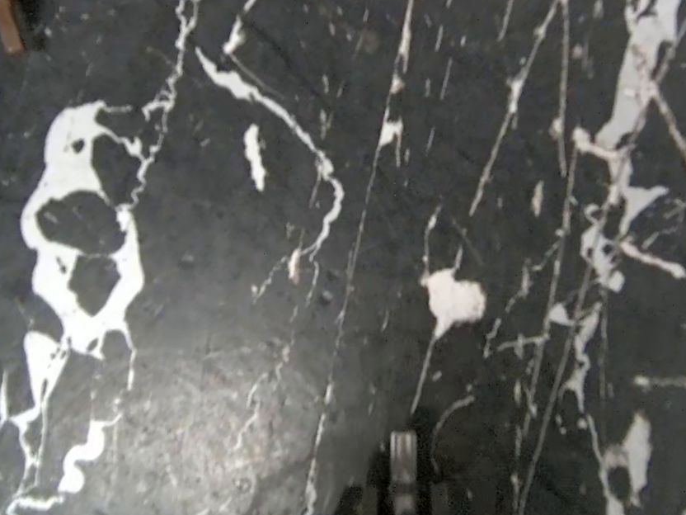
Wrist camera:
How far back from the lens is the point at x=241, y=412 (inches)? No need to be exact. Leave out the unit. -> 4
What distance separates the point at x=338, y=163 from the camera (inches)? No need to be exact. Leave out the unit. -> 4
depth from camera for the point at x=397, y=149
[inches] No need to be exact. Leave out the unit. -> 4
